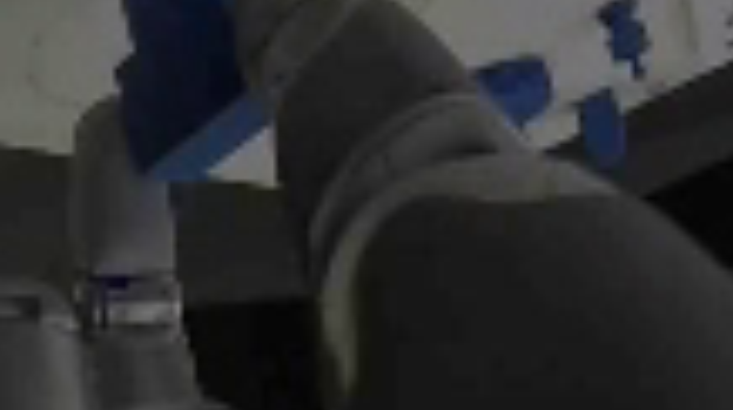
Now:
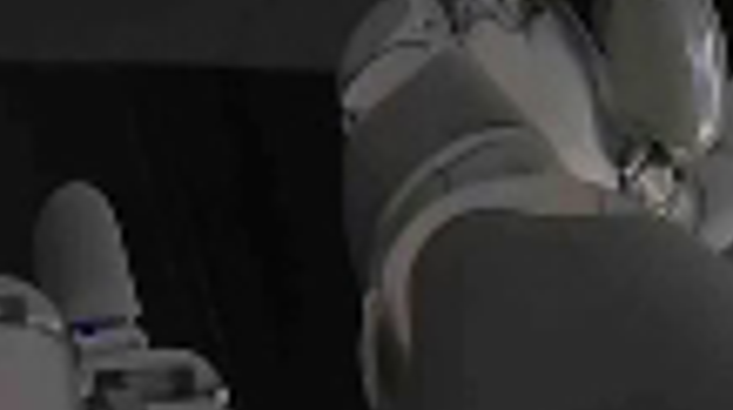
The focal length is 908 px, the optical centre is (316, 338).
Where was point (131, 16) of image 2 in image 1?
[269, 279]
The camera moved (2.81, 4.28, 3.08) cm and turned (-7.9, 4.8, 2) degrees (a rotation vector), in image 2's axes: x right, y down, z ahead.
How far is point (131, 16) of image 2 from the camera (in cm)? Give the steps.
Match in image 1: (269, 279)
Lens distortion: too large to triangulate
Estimated depth ≈ 46.4 cm
